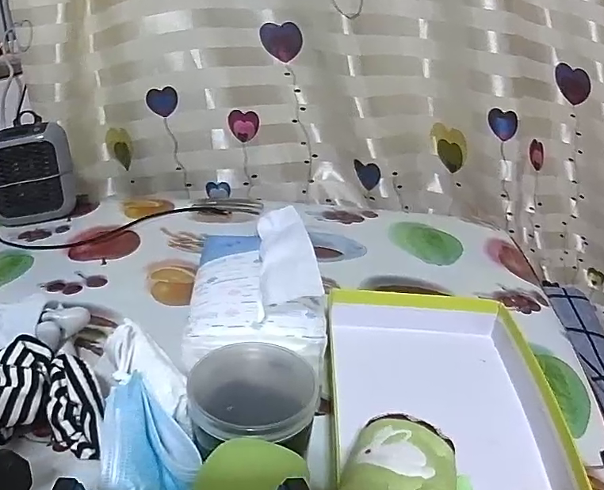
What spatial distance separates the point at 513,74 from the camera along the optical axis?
637 millimetres

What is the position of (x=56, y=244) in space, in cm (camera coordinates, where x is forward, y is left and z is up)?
(52.4, 28.4, 1.0)

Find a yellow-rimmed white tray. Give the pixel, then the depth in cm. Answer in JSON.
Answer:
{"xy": [497, 353], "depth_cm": 37.7}

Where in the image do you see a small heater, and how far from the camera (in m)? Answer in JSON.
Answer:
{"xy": [29, 175], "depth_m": 0.550}

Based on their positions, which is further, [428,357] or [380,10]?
[380,10]

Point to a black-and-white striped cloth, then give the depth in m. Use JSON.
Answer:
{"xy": [29, 393], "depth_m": 0.257}

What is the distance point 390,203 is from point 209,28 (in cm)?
36.8

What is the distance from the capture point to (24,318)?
30.9cm

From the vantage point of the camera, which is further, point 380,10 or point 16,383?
point 380,10

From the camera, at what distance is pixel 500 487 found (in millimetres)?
256

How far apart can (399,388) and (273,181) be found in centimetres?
48.0

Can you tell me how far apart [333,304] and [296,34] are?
0.475m

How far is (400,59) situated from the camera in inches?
26.46

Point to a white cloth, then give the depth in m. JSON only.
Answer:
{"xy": [148, 353], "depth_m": 0.284}

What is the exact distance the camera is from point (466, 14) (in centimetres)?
61.6

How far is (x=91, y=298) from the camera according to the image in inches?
16.39

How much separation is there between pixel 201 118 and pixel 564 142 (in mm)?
574

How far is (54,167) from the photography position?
0.559 metres

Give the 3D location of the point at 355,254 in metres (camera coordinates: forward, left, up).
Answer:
(0.519, -0.057, -0.009)

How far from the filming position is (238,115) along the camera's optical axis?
70.9 centimetres

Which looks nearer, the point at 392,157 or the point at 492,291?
the point at 492,291

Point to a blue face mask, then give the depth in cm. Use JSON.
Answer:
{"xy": [144, 440], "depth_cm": 23.0}

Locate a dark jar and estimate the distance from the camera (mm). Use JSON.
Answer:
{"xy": [251, 396], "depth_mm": 235}
